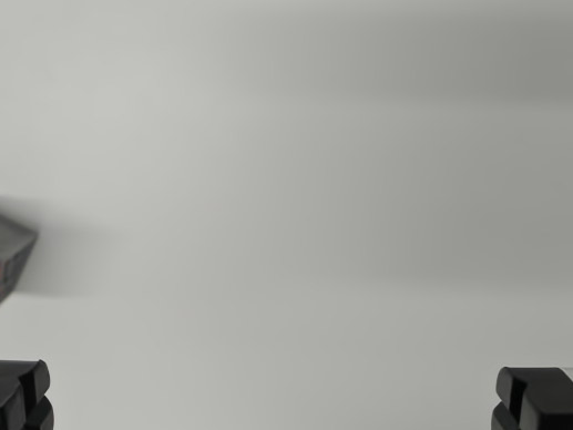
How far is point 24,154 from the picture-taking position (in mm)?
394

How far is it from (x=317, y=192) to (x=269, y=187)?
3.4 cm

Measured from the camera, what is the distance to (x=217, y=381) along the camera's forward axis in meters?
0.443

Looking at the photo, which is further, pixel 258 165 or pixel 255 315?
pixel 255 315

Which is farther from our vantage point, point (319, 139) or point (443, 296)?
point (443, 296)

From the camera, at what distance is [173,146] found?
0.391m

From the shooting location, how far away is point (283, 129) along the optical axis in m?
0.387

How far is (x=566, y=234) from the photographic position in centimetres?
40.6

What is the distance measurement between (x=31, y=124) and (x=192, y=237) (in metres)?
0.133

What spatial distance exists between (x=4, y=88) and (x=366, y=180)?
0.253m

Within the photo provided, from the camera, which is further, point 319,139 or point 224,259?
point 224,259

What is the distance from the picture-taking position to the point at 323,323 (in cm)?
42.7

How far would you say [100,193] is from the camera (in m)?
0.401

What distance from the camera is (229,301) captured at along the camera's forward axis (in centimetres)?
42.3

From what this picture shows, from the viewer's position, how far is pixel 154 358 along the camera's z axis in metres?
0.437

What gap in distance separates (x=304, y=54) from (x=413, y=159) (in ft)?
0.339

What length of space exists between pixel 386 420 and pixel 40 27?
1.260ft

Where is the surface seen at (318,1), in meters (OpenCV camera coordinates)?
(0.020, -0.136, 0.364)

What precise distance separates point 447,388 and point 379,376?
0.055 meters

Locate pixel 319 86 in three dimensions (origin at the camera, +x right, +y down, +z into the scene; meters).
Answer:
(0.022, -0.086, 0.379)

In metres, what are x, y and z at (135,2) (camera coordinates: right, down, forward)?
(-0.097, -0.136, 0.366)
